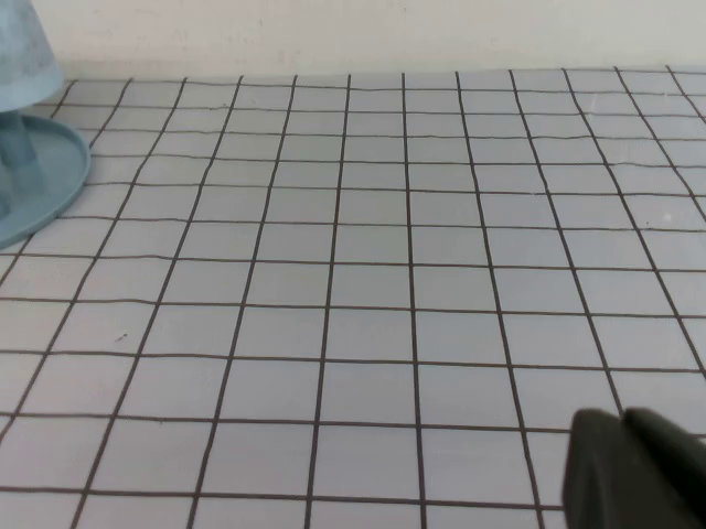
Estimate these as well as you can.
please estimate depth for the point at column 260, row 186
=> 0.428 meters
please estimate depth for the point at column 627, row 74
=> 0.554 meters
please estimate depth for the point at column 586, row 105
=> 0.514 meters
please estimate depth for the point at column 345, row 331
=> 0.336 meters
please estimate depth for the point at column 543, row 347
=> 0.331 meters
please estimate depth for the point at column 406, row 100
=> 0.516 meters
